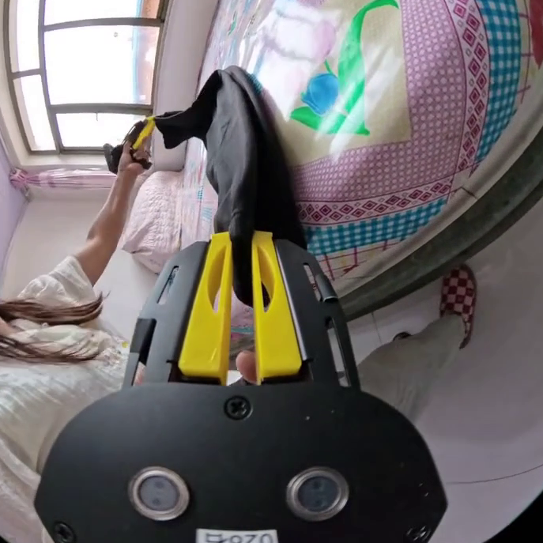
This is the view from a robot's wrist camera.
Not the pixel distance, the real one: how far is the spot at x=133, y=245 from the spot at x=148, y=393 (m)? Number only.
2.17

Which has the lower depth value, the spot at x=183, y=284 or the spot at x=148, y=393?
spot at x=148, y=393

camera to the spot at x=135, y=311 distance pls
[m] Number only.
1.97

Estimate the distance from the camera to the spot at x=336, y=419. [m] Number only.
0.05

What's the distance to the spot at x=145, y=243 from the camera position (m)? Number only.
1.81

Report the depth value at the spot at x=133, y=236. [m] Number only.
1.78

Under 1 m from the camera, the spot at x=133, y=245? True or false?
false

